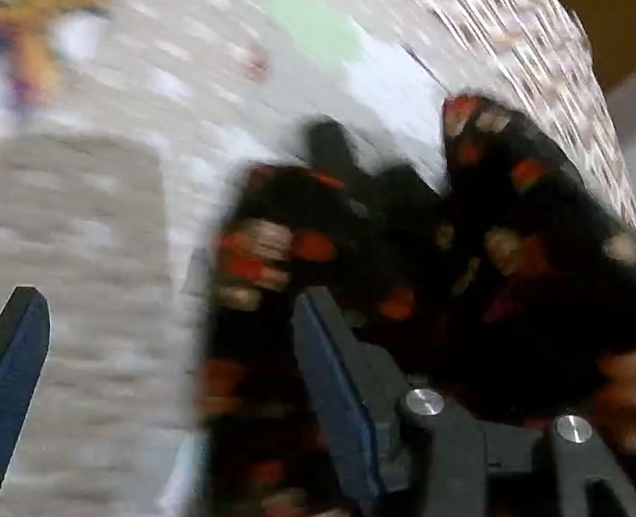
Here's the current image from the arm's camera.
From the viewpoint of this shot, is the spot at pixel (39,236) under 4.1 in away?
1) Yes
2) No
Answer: 2
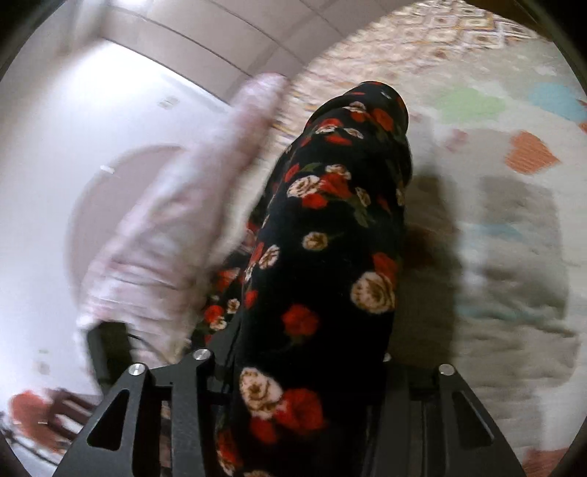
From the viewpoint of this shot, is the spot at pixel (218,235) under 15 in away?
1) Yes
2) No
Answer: 2
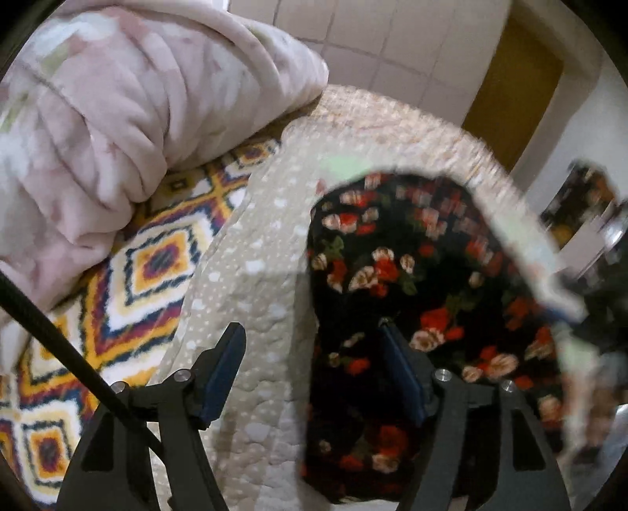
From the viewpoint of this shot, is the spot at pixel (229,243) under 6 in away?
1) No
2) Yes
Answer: 1
